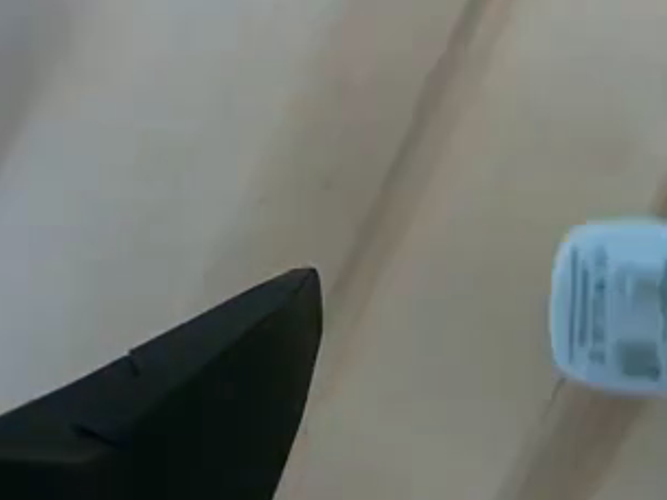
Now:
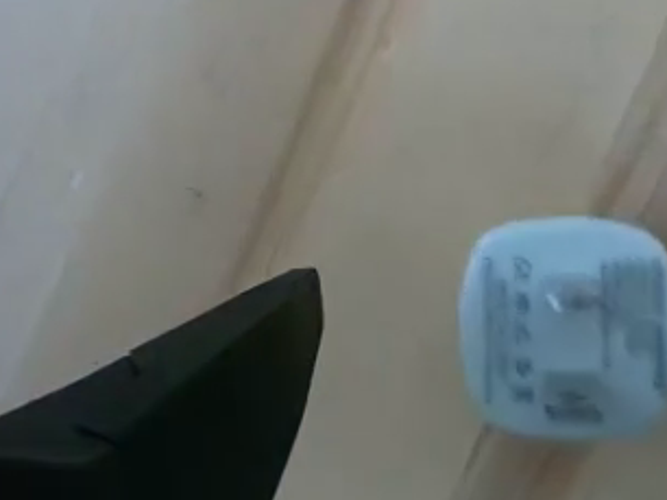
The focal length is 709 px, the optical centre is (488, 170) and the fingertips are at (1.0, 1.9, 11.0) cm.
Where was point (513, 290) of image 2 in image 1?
[593, 275]
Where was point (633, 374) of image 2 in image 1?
out of view
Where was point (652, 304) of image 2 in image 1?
out of view
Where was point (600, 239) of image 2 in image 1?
[665, 241]
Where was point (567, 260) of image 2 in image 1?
[637, 255]
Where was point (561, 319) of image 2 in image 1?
[630, 301]
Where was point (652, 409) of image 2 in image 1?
out of view
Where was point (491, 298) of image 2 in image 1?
[576, 280]
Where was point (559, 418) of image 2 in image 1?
[623, 376]
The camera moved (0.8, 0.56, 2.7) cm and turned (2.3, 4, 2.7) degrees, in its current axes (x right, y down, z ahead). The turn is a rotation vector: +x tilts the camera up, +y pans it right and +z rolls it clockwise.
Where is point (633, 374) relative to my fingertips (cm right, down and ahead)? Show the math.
In image 1: out of view, so can't triangulate
Depth ~ 9.1 cm
Right of the camera = (x - centre x) * depth / focal length = (633 - 488) * 9.1 / 709 = 1.9 cm
Down from the camera = (y - centre y) * depth / focal length = (374 - 170) * 9.1 / 709 = 2.6 cm
Offset = (right, down, depth) - fingertips = (1.9, 2.6, 9.1) - (1.0, 1.9, 11.0) = (0.9, 0.7, -1.9) cm
Between the fingers? yes
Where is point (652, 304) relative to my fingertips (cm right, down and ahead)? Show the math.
In image 1: out of view, so can't triangulate
Depth ~ 9.2 cm
Right of the camera = (x - centre x) * depth / focal length = (652 - 488) * 9.2 / 709 = 2.1 cm
Down from the camera = (y - centre y) * depth / focal length = (304 - 170) * 9.2 / 709 = 1.7 cm
Offset = (right, down, depth) - fingertips = (2.1, 1.7, 9.2) - (1.0, 1.9, 11.0) = (1.1, -0.2, -1.8) cm
Between the fingers? yes
